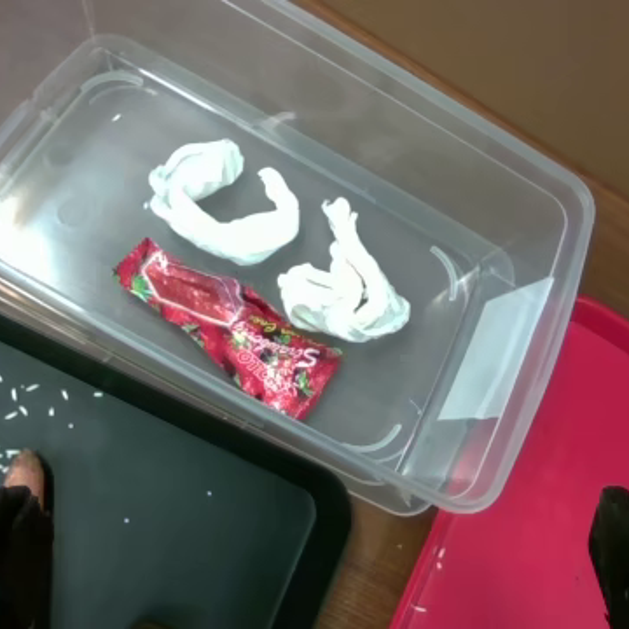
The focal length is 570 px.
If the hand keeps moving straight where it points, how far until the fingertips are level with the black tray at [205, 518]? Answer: 0.156 meters in the pointing direction.
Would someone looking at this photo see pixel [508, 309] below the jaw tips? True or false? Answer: False.
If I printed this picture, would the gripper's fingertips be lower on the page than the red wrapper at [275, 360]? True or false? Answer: True.
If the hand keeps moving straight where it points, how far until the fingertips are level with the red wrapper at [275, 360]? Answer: 0.207 meters in the pointing direction.
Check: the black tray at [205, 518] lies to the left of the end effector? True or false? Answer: True.
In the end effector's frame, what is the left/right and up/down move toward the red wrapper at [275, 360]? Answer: Move the gripper 0.025 meters left and 0.092 meters down.
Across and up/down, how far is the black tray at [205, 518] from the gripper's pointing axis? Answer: In the end effector's frame, pointing the fingers straight at the black tray at [205, 518] calls for a shift of 0.062 meters left and 0.161 meters down.
